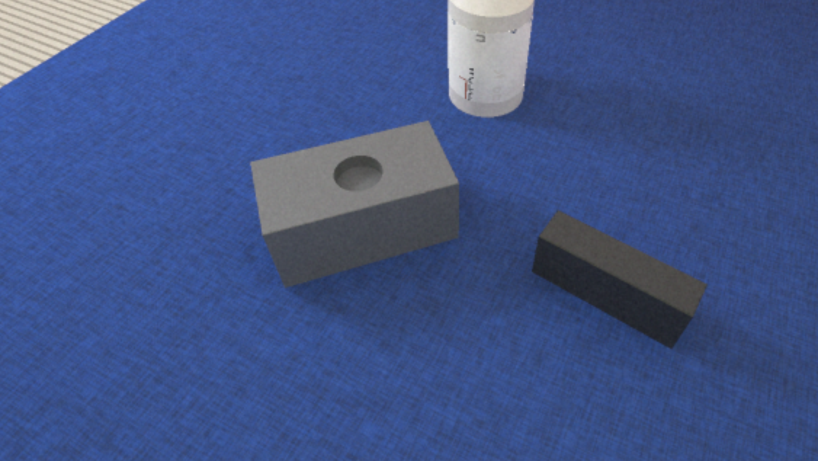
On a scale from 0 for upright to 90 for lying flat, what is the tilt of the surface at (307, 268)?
about 0°
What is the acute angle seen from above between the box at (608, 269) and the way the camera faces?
about 48°
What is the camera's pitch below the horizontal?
about 53°
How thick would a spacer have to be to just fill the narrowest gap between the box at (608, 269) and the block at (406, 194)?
about 2.2 inches
